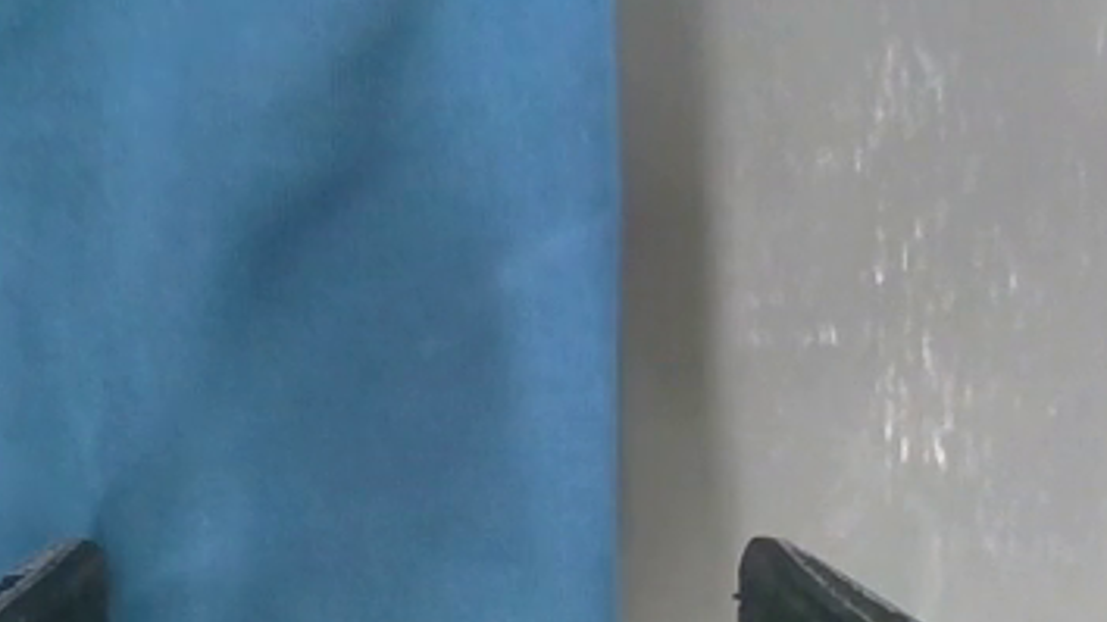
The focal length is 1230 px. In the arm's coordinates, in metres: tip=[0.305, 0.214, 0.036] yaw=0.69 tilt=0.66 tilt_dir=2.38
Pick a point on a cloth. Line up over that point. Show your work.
Cloth: at (32, 73)
Where the gripper would land: (433, 526)
Error right in the picture ≈ -0.050 m
Error up in the picture ≈ 0.058 m
Picture right, in the arm's axes = (cos(yaw), sin(yaw)) = (cos(0.69), sin(0.69)) = (0.771, 0.637)
Picture up, in the arm's axes = (-sin(yaw), cos(yaw)) = (-0.637, 0.771)
Move = error right * picture right + error up * picture up = -0.050 * (0.771, 0.637) + 0.058 * (-0.637, 0.771) = (-0.075, 0.013) m
Target = tip + move = (0.305, 0.214) + (-0.075, 0.013) = (0.230, 0.227) m
Distance to move = sqrt((-0.075)^2 + 0.013^2) = 0.076 m
Lined up before moving (within 0.02 m)? 0.076 >= 0.02, so no
